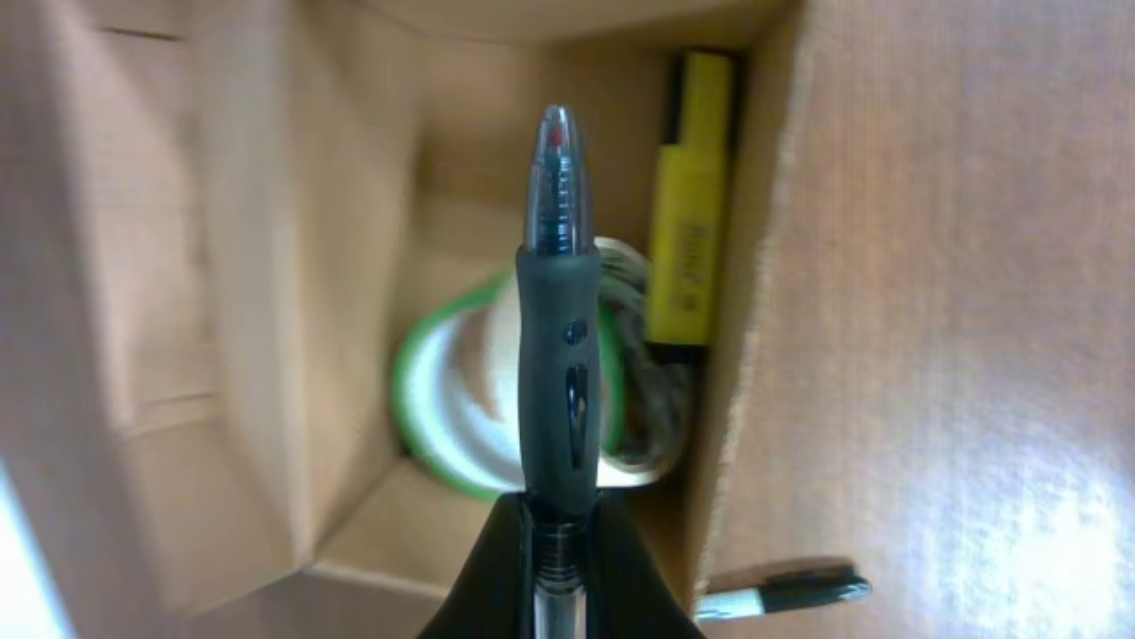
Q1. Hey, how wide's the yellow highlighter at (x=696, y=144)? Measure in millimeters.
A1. Something like 26 millimeters.

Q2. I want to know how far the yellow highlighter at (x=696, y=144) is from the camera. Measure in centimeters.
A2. Around 21.2 centimeters.

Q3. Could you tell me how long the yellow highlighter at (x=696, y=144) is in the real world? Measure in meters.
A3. About 0.112 meters.

